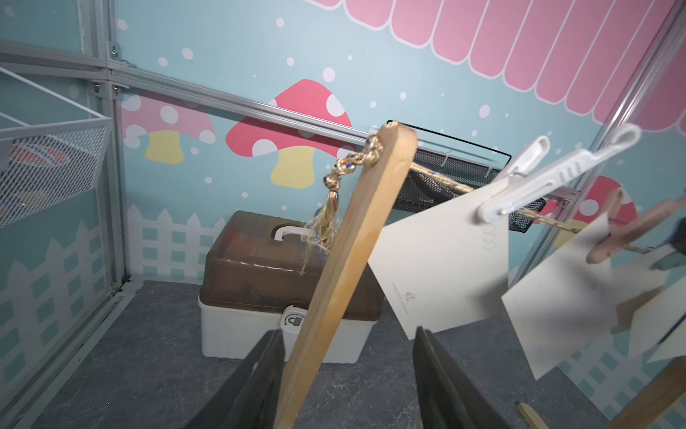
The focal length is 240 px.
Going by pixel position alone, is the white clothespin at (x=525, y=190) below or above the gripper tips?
Above
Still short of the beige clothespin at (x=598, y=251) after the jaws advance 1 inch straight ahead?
Yes
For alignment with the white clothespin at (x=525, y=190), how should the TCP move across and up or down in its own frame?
3.9 inches to the right, then 1.5 inches up
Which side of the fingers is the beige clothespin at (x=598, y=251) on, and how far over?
7.2 inches to the right
